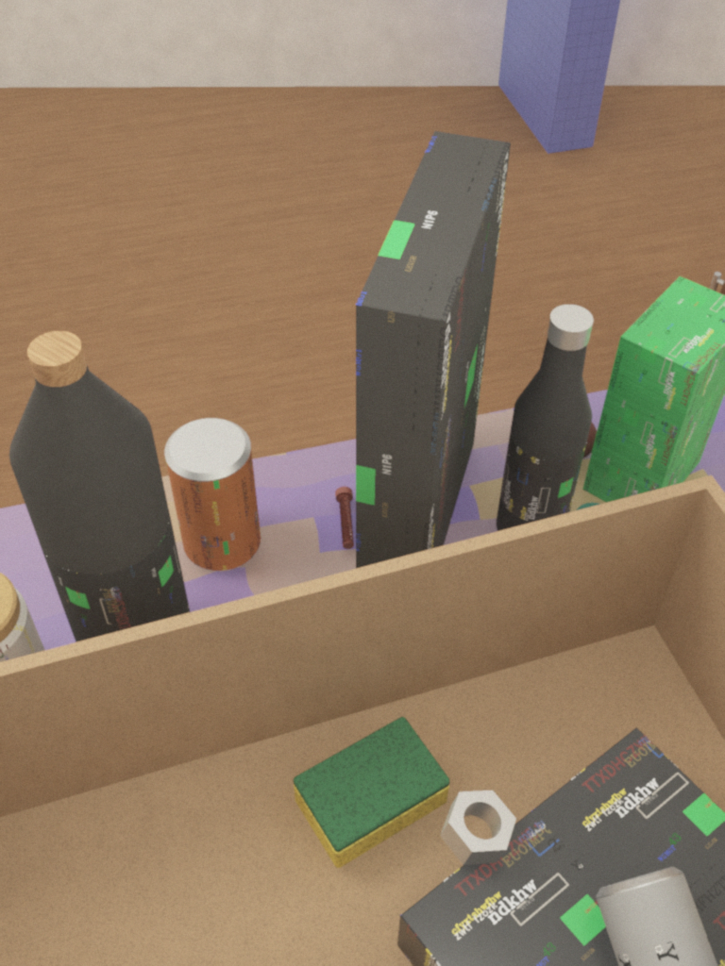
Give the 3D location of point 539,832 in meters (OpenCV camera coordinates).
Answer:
(0.113, 0.223, 0.668)

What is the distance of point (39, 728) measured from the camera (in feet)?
2.189

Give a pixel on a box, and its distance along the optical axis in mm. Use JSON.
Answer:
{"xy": [426, 347], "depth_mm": 631}

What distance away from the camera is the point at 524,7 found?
102.37 inches

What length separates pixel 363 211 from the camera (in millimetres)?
2474

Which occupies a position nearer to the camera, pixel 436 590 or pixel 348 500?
pixel 436 590

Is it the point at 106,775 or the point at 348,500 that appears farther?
the point at 348,500

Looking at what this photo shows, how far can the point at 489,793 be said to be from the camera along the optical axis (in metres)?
0.661

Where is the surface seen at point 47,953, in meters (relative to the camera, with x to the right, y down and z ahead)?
(-0.202, 0.301, 0.672)

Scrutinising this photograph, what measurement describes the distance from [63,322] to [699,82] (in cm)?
184.9

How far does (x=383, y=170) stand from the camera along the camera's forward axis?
8.500ft

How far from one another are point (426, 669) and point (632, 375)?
0.915ft

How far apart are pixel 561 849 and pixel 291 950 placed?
185 millimetres

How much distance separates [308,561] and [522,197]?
6.061 ft

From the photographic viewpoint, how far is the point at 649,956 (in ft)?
1.917

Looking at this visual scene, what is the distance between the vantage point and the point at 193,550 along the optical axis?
860mm

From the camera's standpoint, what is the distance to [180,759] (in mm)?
754

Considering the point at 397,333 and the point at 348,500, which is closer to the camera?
the point at 397,333
